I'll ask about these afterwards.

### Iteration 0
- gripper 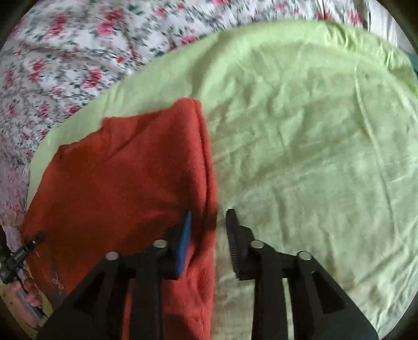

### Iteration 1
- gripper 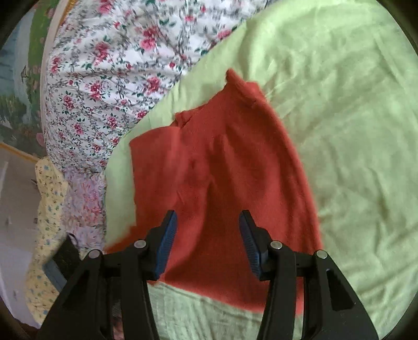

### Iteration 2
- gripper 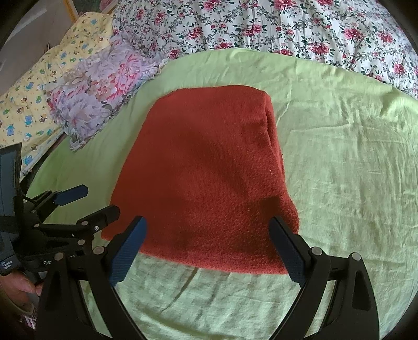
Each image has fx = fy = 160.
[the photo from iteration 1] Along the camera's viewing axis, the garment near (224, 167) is 0.187 m out.
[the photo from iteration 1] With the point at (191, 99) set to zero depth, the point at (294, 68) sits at -0.128 m.
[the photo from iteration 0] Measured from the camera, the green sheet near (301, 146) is 0.128 m away.
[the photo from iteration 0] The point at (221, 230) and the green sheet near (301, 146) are 0.103 m apart.
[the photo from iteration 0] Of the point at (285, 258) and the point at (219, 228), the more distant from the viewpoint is the point at (219, 228).
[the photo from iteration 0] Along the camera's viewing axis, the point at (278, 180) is 0.124 m out.
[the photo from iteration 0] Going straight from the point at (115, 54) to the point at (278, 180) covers 0.291 m.
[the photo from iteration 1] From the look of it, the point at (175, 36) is 0.202 m from the camera.
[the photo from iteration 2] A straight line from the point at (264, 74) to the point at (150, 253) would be 0.385 m long.
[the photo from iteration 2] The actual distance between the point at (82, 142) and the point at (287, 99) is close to 0.570 m.
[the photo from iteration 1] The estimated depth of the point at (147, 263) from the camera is 0.066 m.
